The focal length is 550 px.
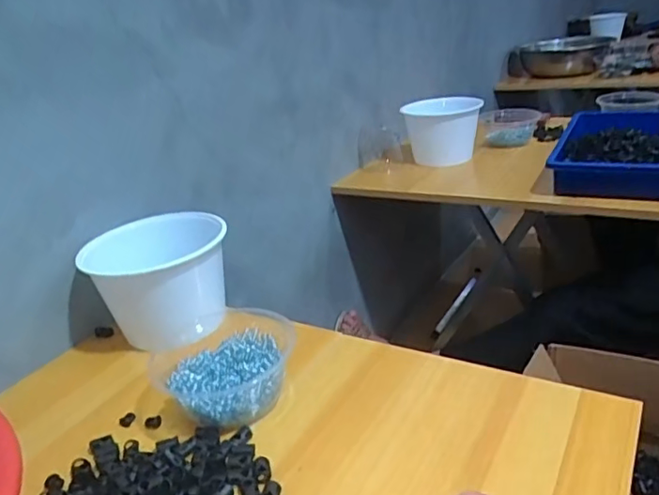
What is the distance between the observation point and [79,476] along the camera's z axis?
17.95 inches

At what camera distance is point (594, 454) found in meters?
0.42

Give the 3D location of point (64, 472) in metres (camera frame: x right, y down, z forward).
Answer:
(-0.226, 0.192, 0.464)

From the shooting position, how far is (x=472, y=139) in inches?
46.88

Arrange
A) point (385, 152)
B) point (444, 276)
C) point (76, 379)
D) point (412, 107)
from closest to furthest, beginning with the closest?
point (76, 379) < point (412, 107) < point (385, 152) < point (444, 276)

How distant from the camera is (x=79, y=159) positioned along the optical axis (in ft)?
2.08

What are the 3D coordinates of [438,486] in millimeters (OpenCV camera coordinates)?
(83, 180, 409)

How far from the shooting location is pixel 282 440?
0.48 metres

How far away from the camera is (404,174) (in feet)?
3.72

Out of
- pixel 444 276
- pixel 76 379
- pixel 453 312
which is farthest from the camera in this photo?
pixel 444 276

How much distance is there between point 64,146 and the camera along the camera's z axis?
620 mm

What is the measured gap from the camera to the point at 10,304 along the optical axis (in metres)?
0.59

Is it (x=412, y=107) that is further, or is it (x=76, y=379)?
(x=412, y=107)

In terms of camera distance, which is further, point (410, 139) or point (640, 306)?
point (410, 139)

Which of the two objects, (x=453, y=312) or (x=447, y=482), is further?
(x=453, y=312)

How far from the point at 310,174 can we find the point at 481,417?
2.225 ft

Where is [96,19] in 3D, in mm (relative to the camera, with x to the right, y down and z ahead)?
(-263, -257, 622)

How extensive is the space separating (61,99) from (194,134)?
193 mm

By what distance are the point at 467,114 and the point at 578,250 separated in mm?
465

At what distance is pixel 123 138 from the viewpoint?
0.67m

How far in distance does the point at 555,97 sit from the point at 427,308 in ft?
2.72

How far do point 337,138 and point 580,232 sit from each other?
60.1 centimetres

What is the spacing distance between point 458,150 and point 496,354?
18.66 inches
